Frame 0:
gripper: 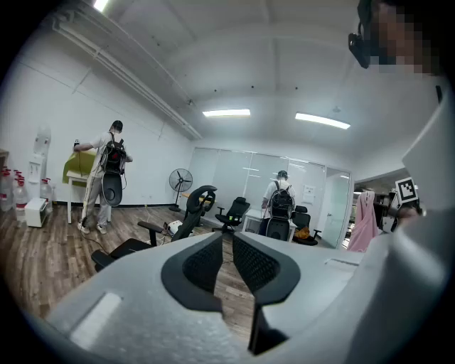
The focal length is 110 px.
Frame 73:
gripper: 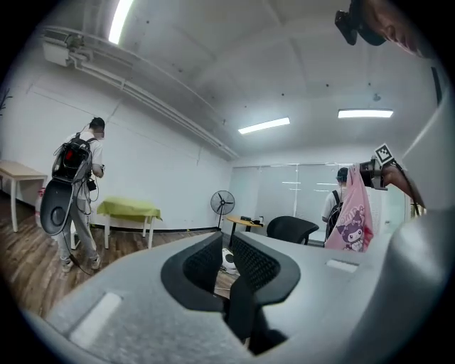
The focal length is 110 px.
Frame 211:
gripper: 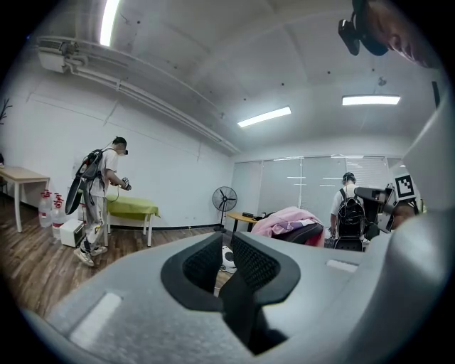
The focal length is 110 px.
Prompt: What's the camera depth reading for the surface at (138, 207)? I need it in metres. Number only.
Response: 1.44

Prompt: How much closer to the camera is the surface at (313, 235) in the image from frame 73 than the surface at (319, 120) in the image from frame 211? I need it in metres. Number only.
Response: 0.66

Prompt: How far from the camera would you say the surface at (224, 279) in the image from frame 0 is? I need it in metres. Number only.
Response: 1.12

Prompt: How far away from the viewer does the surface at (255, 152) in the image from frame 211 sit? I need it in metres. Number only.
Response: 3.57

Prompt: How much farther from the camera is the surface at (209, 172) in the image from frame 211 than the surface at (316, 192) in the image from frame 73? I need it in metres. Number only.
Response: 1.26

